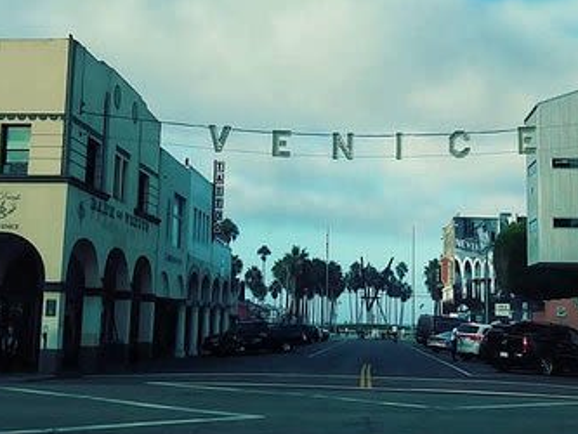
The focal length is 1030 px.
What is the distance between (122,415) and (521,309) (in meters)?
61.9

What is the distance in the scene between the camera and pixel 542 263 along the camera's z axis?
54417 mm

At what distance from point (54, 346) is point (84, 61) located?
9.24m

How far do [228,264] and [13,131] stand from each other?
3192cm

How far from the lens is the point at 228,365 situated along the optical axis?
3942cm

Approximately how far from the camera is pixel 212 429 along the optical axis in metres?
15.4

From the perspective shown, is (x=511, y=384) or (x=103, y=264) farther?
(x=103, y=264)

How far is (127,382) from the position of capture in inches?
1064

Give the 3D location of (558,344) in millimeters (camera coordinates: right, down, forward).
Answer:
(9224, 4375, 35017)

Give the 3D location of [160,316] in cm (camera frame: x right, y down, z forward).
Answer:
(-596, 463, 4850)

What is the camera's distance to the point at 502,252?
68558 millimetres

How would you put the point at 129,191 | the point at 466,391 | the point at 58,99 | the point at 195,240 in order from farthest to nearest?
the point at 195,240 > the point at 129,191 > the point at 58,99 > the point at 466,391

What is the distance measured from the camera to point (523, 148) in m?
27.7

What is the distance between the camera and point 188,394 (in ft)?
73.8

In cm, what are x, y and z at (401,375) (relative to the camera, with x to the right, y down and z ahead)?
(353, 495, 3214)

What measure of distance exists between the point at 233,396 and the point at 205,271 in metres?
33.9

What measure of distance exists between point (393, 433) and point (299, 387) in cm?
1031

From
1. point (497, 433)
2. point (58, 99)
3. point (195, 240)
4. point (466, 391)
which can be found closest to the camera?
point (497, 433)

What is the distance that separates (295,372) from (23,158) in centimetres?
1109

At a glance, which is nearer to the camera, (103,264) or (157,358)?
(103,264)

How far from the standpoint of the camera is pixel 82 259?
117ft

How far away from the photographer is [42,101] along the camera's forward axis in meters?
32.9

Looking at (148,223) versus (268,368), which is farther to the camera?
(148,223)
